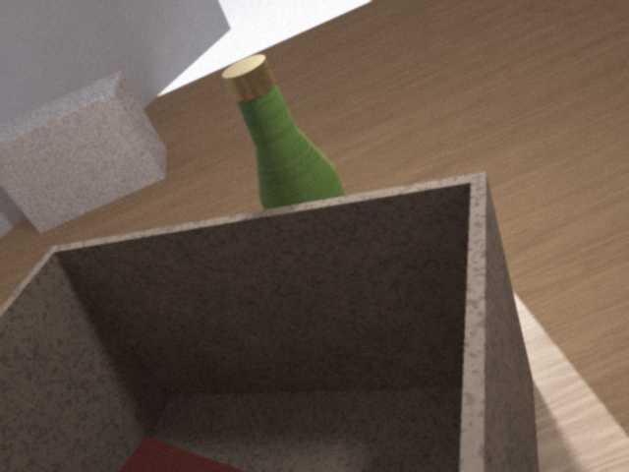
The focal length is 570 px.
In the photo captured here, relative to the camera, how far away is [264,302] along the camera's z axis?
38.4 centimetres

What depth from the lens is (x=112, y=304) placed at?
1.395 ft

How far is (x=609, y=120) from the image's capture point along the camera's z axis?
7.069 feet

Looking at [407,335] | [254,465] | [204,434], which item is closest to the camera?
[407,335]

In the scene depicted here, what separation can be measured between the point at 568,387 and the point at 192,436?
0.278 m

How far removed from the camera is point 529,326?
0.418 metres

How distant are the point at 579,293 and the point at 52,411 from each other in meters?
1.509

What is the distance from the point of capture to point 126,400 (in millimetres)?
443

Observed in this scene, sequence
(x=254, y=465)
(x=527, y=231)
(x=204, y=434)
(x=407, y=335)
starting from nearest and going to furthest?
(x=407, y=335)
(x=254, y=465)
(x=204, y=434)
(x=527, y=231)

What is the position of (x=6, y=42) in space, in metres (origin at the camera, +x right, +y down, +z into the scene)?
(-1.875, -1.175, 3.493)

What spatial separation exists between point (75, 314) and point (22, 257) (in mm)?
3049

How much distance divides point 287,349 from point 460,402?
124 millimetres

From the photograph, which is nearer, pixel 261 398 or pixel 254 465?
pixel 254 465

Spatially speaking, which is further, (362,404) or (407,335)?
(362,404)

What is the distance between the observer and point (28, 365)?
36.9 cm

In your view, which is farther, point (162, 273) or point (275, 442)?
point (275, 442)

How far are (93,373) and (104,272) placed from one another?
0.251 ft

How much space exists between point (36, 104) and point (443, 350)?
387.7 cm

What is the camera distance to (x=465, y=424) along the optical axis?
187 millimetres

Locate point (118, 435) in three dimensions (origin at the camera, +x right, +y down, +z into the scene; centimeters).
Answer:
(-14.7, 15.0, 43.1)

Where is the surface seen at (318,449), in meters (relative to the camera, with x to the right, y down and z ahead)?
(0.003, 0.148, 0.398)

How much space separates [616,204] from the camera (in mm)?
1803

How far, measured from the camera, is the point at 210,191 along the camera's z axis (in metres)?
2.904
